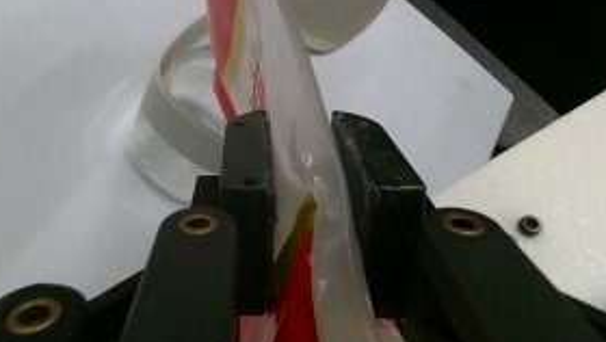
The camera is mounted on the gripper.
the surface at (x=479, y=98) z distance from camera: 19.1 in
farther object (the jar @ (x=172, y=117) | the surface at (x=455, y=83)): The surface at (x=455, y=83)
farther one between the surface at (x=33, y=14) and the surface at (x=256, y=256): The surface at (x=33, y=14)
depth to the surface at (x=366, y=258): 3.3 in
